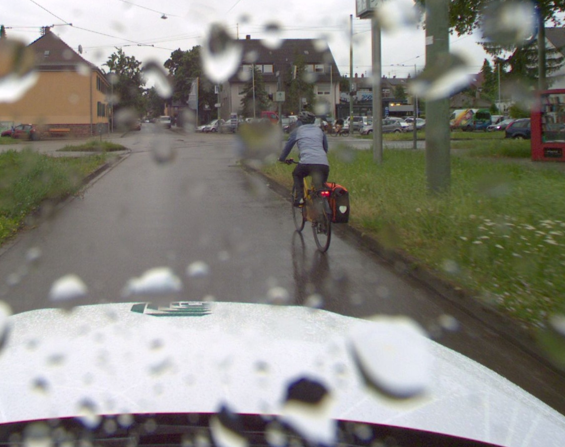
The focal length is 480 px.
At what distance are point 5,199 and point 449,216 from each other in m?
6.34

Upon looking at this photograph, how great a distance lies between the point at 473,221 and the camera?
5727mm

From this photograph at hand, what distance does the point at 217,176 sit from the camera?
1347 cm

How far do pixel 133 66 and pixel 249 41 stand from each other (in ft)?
60.4

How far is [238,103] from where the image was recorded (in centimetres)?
6748

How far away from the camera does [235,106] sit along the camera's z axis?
221 feet

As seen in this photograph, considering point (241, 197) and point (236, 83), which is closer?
point (241, 197)

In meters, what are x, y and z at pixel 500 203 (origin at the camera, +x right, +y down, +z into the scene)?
(2.33, -0.29, 6.27)

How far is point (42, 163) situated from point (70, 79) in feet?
133

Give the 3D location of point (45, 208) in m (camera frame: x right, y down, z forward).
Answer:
(-3.92, -0.16, 7.48)

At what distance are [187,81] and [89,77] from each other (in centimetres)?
2039

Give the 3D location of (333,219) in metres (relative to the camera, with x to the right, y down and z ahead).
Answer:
(0.48, -0.07, 5.72)

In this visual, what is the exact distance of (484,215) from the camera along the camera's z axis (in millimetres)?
5632

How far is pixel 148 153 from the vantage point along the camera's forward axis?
21427mm

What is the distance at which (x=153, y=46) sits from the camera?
2427 centimetres

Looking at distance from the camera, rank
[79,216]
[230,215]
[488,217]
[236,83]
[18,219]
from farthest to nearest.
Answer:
[236,83], [230,215], [79,216], [18,219], [488,217]

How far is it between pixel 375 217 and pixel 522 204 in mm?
1579

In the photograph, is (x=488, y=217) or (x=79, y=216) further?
(x=79, y=216)

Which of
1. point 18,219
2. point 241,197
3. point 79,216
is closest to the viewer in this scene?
point 18,219

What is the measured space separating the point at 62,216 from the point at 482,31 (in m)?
21.9

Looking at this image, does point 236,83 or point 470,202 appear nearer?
point 470,202

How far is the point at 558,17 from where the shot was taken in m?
21.8

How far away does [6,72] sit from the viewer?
134ft
